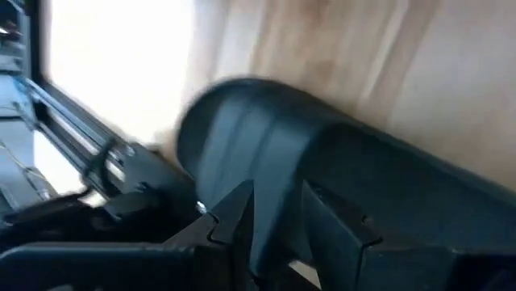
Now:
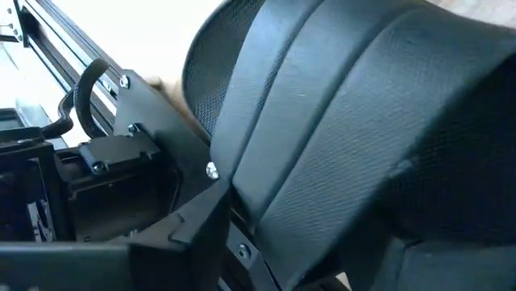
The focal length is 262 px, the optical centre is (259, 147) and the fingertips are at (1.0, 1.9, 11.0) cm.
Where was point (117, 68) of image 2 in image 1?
[124, 143]
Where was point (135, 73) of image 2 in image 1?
[140, 145]
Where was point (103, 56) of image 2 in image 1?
[111, 134]
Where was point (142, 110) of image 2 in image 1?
[145, 171]
